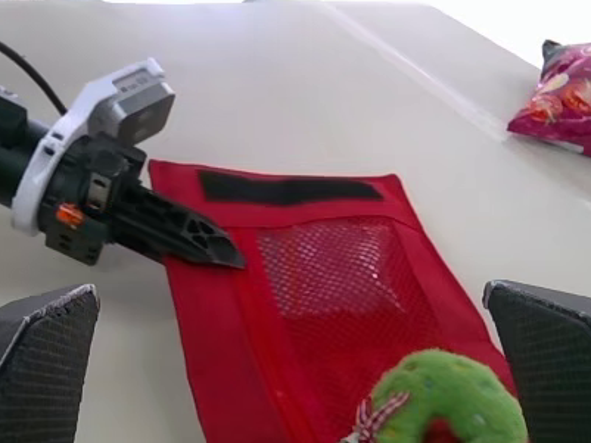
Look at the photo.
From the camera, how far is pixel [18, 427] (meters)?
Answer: Around 0.064 m.
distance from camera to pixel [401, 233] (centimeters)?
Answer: About 38.3 cm from the camera.
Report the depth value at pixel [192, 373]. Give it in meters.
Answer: That's 0.273 m.
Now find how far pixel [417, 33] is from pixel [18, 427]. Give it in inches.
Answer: 31.0 in
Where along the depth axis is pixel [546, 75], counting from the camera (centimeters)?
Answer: 64.6 cm, roughly.
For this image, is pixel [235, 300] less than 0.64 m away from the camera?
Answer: yep
